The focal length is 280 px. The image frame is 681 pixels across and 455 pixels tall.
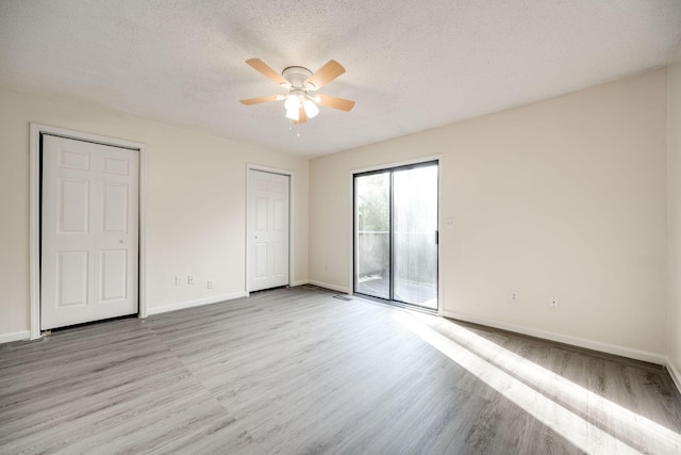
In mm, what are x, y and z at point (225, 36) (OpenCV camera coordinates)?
(-827, -1364, 2023)

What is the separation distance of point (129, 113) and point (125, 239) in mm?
1548

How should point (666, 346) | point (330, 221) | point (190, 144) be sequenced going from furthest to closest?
point (330, 221) > point (190, 144) > point (666, 346)

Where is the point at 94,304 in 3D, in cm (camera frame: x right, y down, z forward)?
(-294, 92, 338)

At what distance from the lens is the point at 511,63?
7.61 feet

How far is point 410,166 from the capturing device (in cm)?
418

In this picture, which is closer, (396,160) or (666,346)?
(666,346)

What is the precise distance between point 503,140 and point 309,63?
2.35 metres

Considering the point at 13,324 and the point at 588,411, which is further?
the point at 13,324

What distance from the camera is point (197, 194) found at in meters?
4.15

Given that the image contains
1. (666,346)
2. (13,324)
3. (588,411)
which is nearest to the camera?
(588,411)

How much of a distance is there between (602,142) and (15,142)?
577cm

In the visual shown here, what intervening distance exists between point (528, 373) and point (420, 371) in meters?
0.87

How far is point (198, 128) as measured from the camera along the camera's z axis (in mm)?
3943

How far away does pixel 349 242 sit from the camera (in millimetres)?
4918

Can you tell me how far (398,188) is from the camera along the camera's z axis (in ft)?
14.3

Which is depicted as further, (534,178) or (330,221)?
(330,221)

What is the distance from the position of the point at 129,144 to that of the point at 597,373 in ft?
17.6

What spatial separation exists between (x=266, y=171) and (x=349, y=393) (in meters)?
3.96

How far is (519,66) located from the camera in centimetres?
236

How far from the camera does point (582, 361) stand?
2.49 metres

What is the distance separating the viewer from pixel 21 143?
2900mm

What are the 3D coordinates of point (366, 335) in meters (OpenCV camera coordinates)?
(0.29, 1.18, 3.10)
